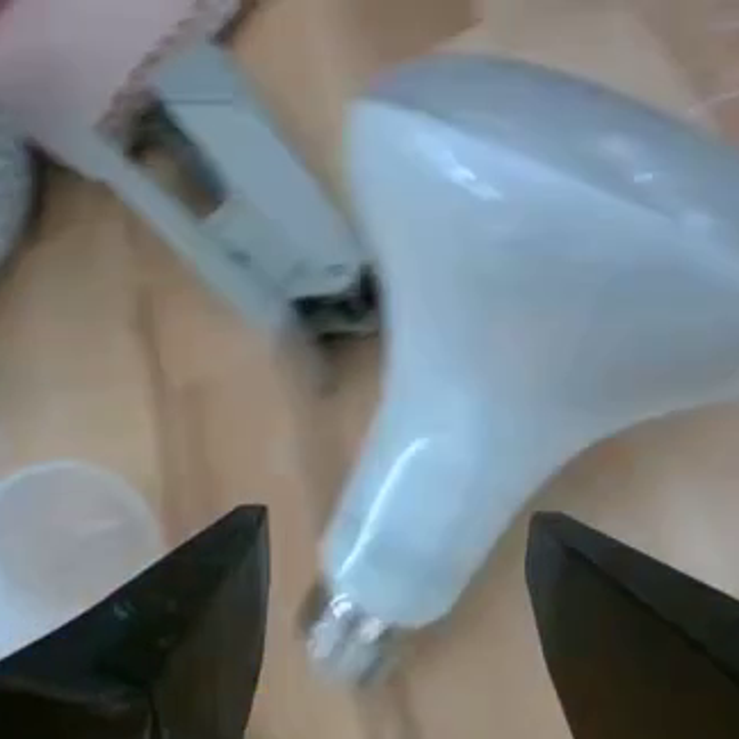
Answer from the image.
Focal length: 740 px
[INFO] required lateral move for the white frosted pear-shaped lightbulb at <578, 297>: Right.
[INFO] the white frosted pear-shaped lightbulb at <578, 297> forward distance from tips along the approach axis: 0.014m.
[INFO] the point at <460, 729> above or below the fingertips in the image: Below.
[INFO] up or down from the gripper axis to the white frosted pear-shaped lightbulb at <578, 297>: Up.
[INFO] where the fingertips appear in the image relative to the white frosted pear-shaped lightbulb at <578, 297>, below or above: Below.
